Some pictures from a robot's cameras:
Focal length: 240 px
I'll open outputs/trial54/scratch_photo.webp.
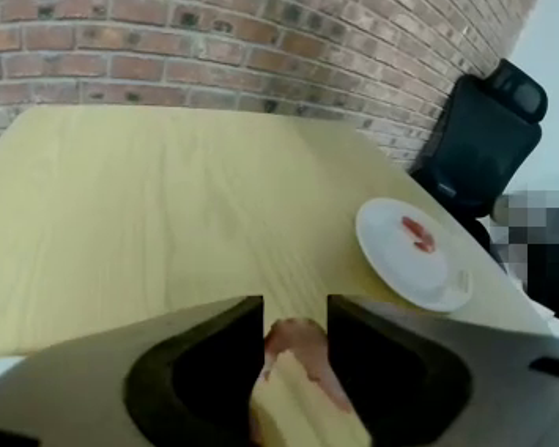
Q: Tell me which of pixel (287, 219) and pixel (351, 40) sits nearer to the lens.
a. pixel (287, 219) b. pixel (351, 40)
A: a
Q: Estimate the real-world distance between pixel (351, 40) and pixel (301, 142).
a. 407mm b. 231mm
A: a
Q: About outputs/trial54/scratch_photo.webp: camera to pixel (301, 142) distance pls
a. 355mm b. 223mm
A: a
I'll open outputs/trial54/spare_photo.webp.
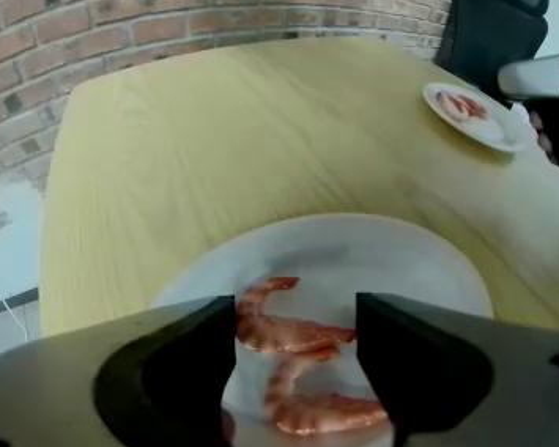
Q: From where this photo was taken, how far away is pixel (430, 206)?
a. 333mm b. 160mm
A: b
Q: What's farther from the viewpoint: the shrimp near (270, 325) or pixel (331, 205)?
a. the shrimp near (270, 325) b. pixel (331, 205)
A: b
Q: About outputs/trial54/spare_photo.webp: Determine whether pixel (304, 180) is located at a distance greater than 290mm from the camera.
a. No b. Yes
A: a
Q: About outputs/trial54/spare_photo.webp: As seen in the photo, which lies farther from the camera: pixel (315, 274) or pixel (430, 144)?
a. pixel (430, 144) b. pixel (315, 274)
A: a
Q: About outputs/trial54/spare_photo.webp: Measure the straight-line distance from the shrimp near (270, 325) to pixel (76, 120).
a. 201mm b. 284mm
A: b
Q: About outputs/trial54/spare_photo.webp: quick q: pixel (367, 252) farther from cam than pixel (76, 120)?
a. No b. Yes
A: a
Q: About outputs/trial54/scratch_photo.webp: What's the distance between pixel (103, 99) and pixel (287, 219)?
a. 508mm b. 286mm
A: a
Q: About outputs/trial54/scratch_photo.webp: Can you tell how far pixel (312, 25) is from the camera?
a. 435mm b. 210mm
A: a
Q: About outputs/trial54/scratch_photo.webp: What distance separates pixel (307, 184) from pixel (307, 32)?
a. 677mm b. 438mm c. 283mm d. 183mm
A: b
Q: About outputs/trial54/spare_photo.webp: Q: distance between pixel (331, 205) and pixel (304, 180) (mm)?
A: 28mm
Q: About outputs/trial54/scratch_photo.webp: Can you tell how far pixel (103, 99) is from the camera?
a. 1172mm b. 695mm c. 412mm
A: c
